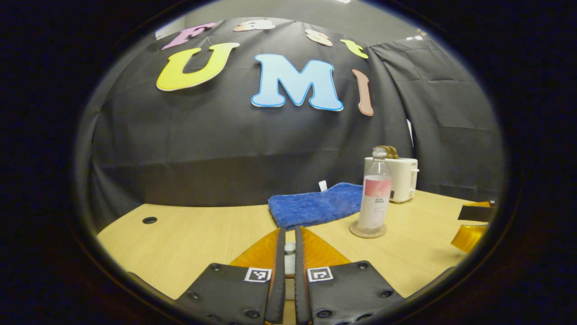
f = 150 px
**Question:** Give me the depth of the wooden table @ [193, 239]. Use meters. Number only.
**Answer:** 0.238

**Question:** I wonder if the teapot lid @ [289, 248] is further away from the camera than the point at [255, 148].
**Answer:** no

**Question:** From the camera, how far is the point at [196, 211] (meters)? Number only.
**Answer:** 0.396

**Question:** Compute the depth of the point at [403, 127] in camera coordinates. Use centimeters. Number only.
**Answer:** 70.1

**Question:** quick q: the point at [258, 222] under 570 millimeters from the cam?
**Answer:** yes

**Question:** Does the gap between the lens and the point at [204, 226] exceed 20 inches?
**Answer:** no

